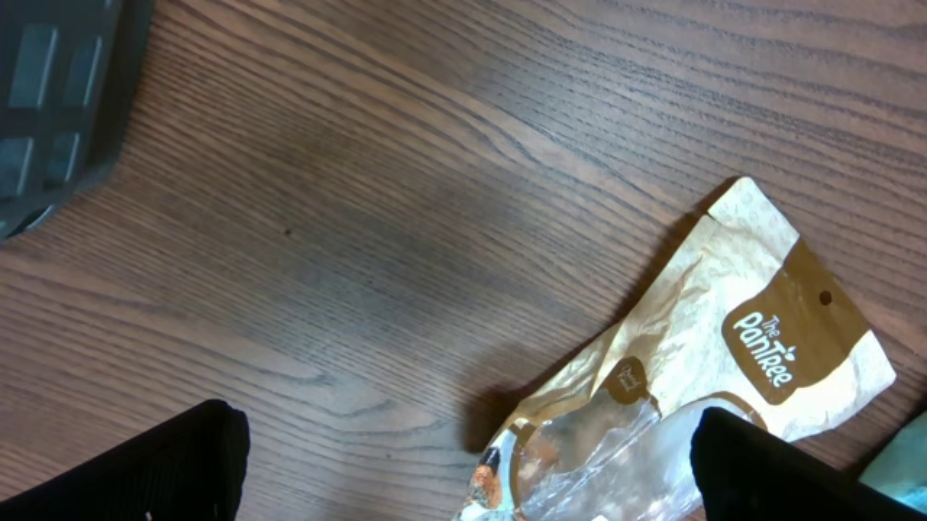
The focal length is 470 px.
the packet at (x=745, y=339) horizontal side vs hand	right
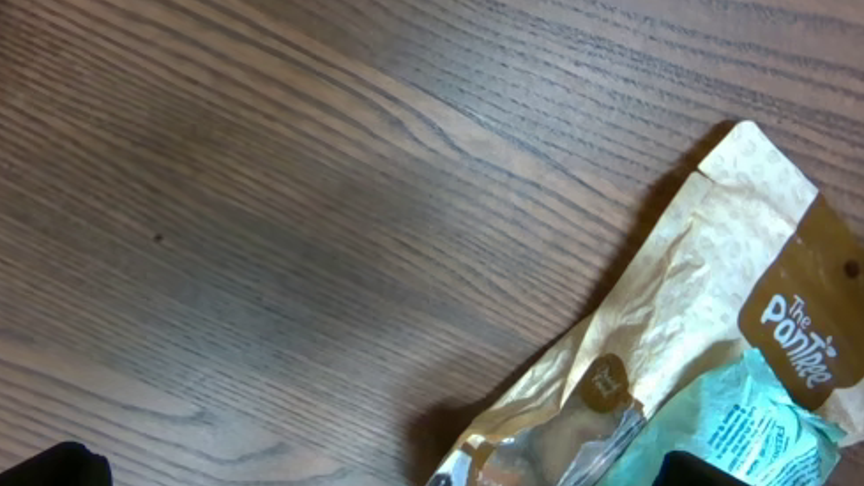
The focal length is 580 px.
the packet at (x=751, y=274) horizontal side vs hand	right
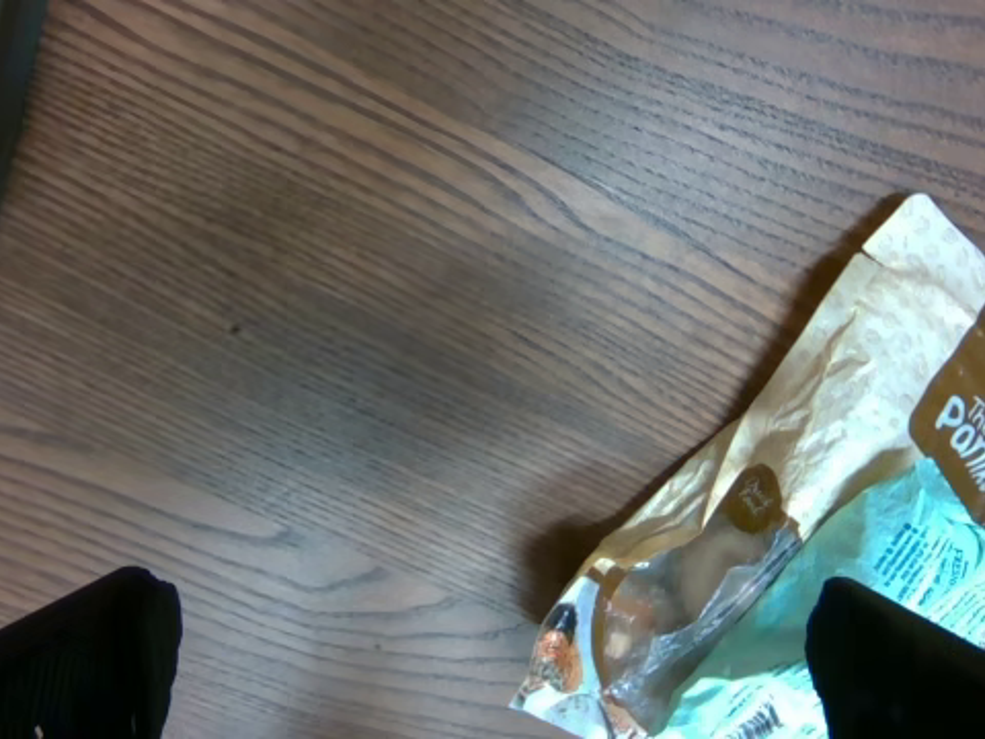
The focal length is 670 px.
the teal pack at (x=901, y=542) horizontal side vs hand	right
